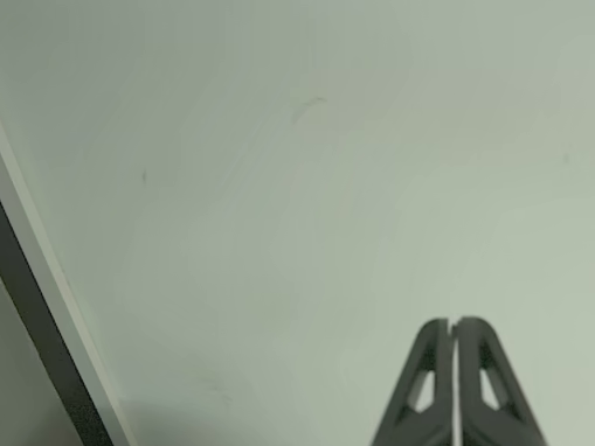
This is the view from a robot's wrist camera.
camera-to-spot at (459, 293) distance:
61 centimetres
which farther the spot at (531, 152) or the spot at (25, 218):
The spot at (25, 218)
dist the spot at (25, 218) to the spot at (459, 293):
47 centimetres
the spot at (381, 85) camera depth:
53 centimetres
